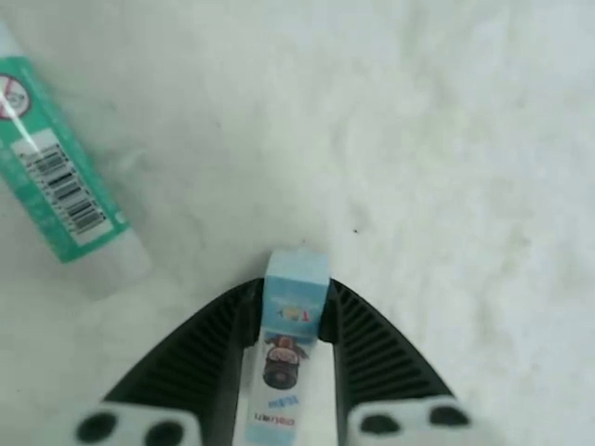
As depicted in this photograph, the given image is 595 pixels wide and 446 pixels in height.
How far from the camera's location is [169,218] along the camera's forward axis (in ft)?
0.414

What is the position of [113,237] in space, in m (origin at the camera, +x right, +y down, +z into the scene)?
(-0.053, 0.004, 0.115)

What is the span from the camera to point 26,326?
13.9cm

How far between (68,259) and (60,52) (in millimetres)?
55

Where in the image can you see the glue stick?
(61, 177)

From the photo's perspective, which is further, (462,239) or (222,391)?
(462,239)

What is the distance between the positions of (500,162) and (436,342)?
61 millimetres

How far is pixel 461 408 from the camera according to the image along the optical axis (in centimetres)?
8.2

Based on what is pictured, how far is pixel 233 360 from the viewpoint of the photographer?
0.331ft

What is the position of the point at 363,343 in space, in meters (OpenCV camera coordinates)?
(0.013, 0.029, 0.100)

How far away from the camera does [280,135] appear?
0.379ft

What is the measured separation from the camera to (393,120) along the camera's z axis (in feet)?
0.372

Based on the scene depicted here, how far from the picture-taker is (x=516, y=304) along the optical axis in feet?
0.433

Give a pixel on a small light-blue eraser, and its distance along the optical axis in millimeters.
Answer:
[284, 325], 120 millimeters

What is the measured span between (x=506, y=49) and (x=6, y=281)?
161 mm

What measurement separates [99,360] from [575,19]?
0.173 meters

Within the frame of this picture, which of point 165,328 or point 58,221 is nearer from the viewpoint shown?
point 58,221

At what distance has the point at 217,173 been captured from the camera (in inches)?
4.73
